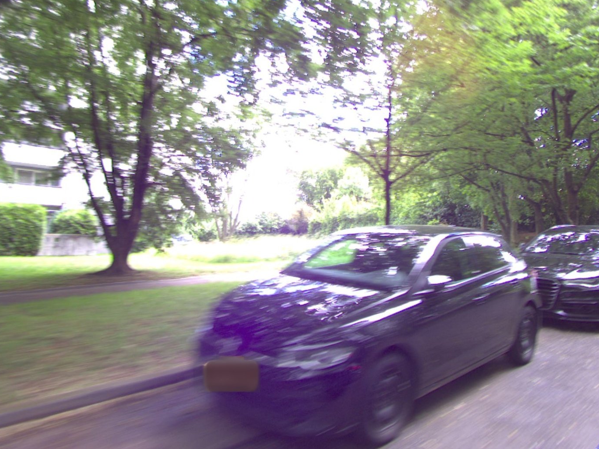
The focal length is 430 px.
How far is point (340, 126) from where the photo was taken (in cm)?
1049

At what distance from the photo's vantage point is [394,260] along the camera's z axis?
490cm

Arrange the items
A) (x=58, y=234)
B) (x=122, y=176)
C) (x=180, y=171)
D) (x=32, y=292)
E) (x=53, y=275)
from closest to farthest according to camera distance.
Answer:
1. (x=32, y=292)
2. (x=53, y=275)
3. (x=122, y=176)
4. (x=180, y=171)
5. (x=58, y=234)

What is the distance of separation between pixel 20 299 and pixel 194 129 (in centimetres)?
669

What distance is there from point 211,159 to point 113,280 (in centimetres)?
474

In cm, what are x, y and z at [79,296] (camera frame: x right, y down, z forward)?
(-437, 137, 839)

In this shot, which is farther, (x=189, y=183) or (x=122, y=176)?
(x=189, y=183)

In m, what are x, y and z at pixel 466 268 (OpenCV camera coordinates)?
(1.59, 0.40, 4.26)

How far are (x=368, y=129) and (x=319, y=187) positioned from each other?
62.0m

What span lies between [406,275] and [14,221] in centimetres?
2135

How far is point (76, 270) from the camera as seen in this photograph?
13363mm

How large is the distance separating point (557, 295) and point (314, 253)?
4064 millimetres

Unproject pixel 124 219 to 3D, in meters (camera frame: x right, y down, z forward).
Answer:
(-5.41, -0.15, 13.12)

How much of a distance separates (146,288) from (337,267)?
6319mm

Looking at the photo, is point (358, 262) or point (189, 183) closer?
point (358, 262)

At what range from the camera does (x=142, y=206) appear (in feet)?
46.8

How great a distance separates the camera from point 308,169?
7254cm

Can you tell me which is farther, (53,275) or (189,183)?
(189,183)

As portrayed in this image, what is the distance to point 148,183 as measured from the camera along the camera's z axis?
43.4 feet

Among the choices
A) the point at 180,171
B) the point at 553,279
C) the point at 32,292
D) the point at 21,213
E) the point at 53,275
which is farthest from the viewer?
the point at 21,213

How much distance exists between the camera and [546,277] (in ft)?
21.5

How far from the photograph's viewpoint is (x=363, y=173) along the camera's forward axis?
1395 cm

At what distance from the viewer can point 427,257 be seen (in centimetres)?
346
